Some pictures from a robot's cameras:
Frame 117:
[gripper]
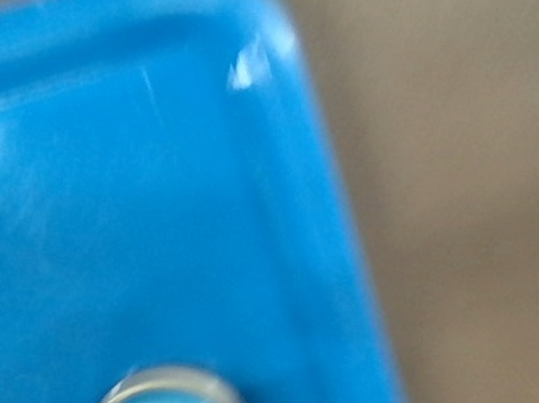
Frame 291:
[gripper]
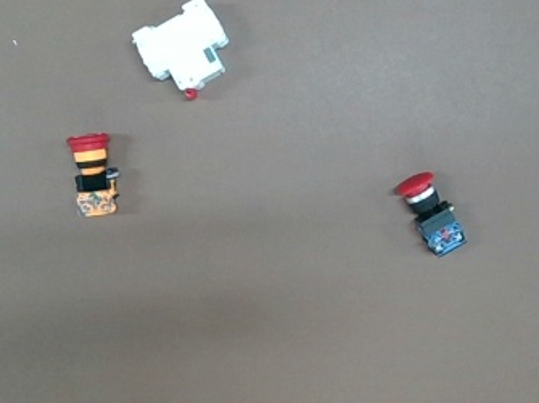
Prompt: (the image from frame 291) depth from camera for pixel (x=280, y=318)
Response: 63.3 cm

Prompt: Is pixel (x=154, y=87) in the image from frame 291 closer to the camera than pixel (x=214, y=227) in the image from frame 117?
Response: nope

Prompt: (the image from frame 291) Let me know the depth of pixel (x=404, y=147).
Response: 61.0 cm

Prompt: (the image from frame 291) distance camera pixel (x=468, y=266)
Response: 62.0 cm

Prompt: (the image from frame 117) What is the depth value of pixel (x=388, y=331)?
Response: 25.0 cm

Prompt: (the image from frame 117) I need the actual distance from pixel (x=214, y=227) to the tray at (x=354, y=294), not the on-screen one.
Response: 6.1 cm

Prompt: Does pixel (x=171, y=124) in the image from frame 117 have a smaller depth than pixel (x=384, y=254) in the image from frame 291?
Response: yep

